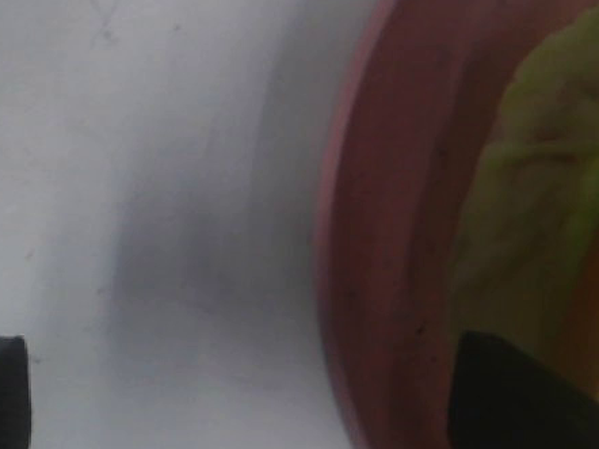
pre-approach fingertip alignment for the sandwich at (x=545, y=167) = 0.065 metres to the right, 0.029 metres up.
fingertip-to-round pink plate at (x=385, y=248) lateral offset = 0.036 metres to the right.
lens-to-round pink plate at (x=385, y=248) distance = 0.166 metres.
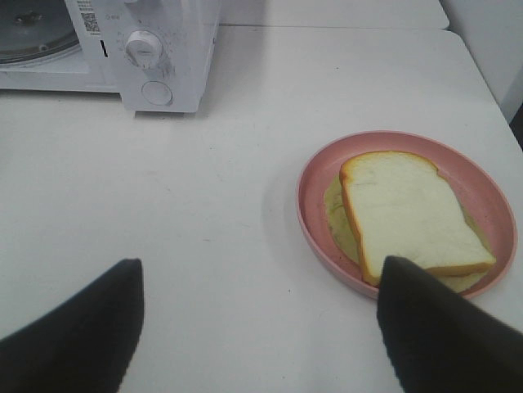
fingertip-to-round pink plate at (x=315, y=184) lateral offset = 0.065 metres to the right.
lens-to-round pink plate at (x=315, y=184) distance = 0.446 metres.
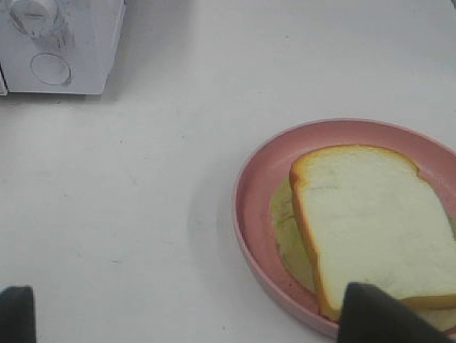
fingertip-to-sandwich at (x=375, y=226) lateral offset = 0.136 metres to the right.
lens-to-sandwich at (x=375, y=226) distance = 0.374 metres.
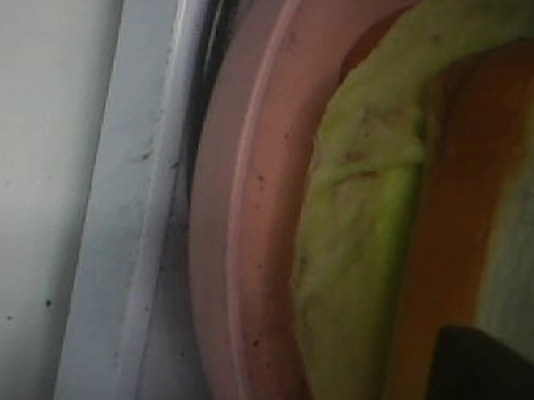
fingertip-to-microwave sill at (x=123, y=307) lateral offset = 0.012 metres to the left.
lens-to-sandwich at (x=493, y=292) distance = 0.182 metres.
